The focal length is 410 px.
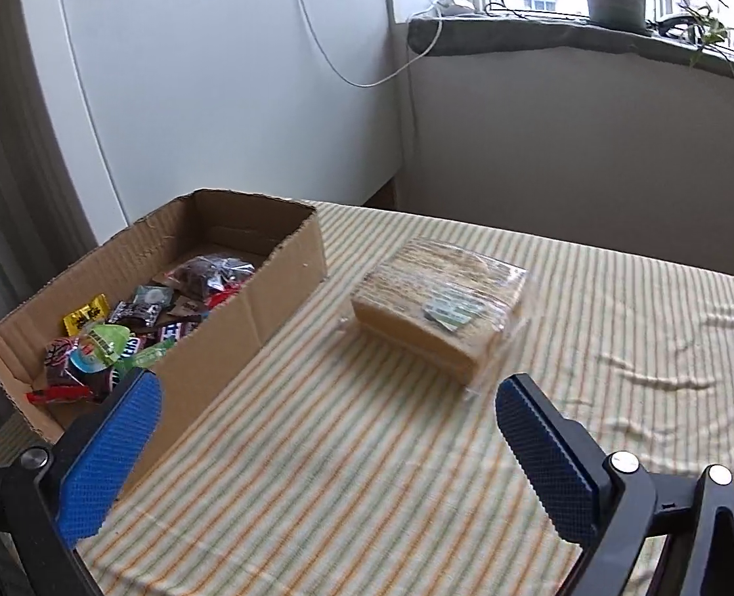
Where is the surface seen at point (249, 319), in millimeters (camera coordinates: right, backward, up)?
(-76, -257, -15)

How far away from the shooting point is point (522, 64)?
58.8 cm

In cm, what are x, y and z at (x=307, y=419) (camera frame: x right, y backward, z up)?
(-3.4, -23.1, -7.2)

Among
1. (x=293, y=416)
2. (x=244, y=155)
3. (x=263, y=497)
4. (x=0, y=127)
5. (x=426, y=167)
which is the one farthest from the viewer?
(x=426, y=167)

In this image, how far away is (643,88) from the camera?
0.50 meters

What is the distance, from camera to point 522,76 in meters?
0.60

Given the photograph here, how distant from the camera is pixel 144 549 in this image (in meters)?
0.16

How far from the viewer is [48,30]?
0.607ft

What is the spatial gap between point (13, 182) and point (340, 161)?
0.48 meters

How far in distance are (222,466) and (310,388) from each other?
0.07 metres

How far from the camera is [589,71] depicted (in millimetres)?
535

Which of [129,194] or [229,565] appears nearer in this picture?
[229,565]

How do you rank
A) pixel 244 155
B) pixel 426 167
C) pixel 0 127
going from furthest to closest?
pixel 426 167, pixel 244 155, pixel 0 127

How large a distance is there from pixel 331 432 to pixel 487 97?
66.7 cm

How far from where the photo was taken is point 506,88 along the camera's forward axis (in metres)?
0.63

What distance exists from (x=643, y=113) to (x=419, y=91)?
1.431 feet

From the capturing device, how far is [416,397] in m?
0.24

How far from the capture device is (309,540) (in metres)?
0.17

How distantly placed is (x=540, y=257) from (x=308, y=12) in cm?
44.4

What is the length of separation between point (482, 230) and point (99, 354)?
344 millimetres

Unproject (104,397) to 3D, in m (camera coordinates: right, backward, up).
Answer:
(-0.169, -0.219, -0.070)

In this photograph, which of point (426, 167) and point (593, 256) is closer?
point (593, 256)

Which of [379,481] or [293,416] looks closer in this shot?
[379,481]
